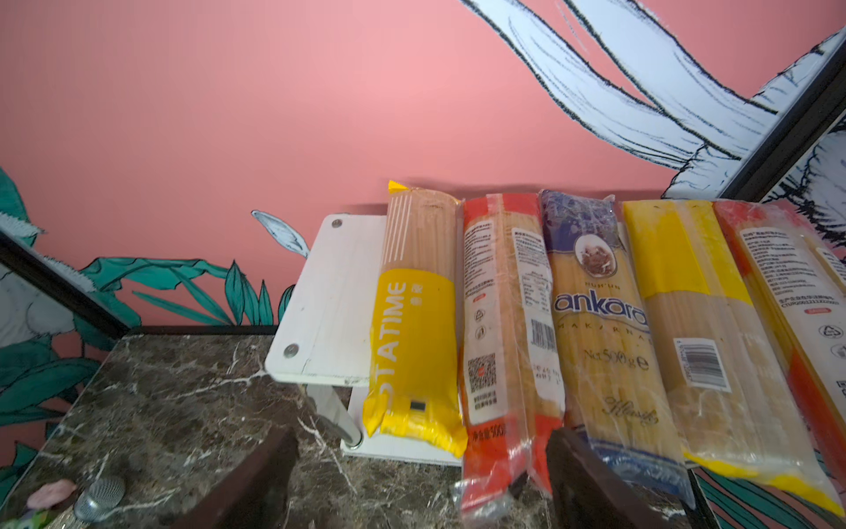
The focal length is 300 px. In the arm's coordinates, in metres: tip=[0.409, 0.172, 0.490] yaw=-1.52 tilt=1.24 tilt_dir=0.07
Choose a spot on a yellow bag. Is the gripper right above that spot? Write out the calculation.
Yellow bag: at (412, 397)
Where the gripper would land: (426, 501)
Offset right in the image ~ -0.007 m
Offset up in the image ~ 0.050 m
Image right, in the arm's axes = (cos(yaw), sin(yaw)) = (cos(-1.52), sin(-1.52)) = (0.051, -0.999)
Image up, in the arm's axes = (-sin(yaw), cos(yaw)) = (0.999, 0.051)
Move = offset right * image right + offset up * image up = -0.007 * (0.051, -0.999) + 0.050 * (0.999, 0.051) = (0.050, 0.010) m
Goal = tip + move = (0.409, 0.172) + (0.050, 0.010) = (0.459, 0.182) m
Length of the move = sqrt(0.050**2 + 0.010**2) = 0.051 m
Lined up (within 0.02 m)? 0.051 >= 0.02, so no
